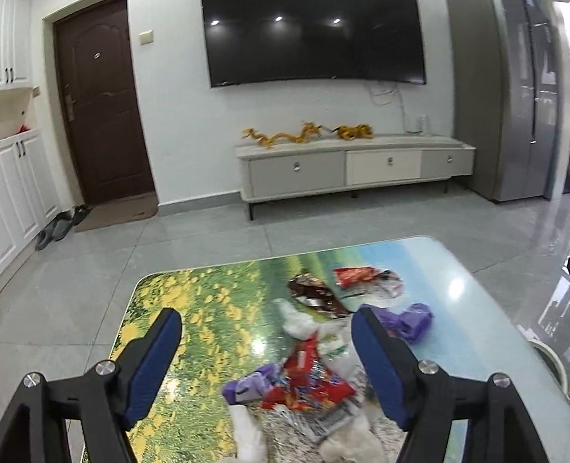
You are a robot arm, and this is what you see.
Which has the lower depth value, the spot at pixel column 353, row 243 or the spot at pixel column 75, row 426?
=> spot at pixel column 75, row 426
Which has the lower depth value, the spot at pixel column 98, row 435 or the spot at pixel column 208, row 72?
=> spot at pixel column 98, row 435
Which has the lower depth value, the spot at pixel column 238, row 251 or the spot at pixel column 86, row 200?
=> spot at pixel column 238, row 251
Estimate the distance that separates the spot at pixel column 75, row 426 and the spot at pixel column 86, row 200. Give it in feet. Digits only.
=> 7.5
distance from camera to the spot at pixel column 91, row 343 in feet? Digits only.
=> 2.8
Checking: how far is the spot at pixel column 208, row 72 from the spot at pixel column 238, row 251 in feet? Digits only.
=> 3.7
